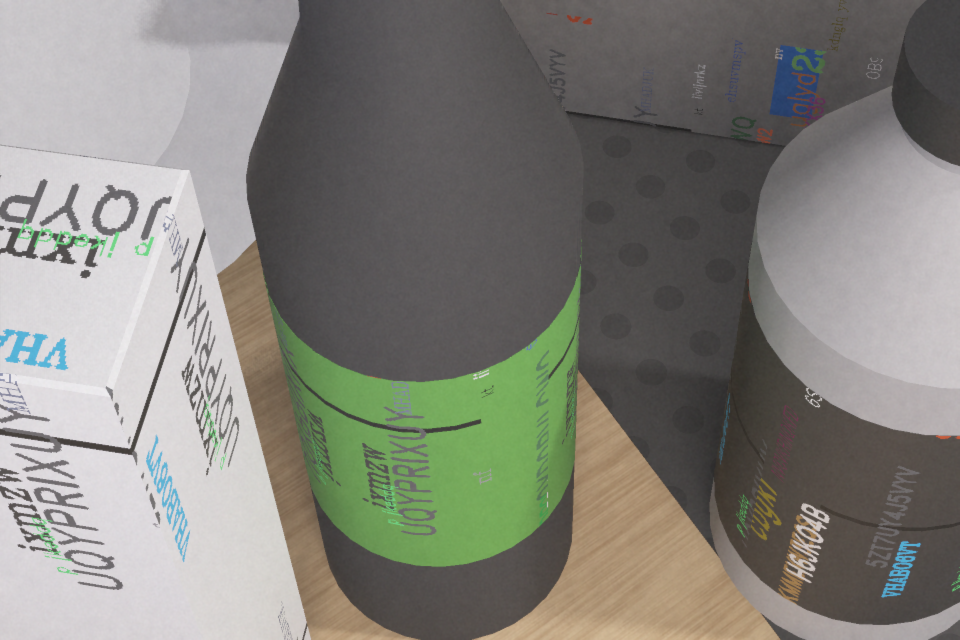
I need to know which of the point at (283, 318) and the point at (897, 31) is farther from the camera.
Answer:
The point at (897, 31)
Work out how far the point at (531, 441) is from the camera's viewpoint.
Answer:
Roughly 360 mm
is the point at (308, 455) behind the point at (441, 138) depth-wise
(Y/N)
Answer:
Y
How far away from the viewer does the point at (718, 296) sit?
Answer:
Roughly 474 mm
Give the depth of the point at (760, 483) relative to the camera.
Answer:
Roughly 384 mm
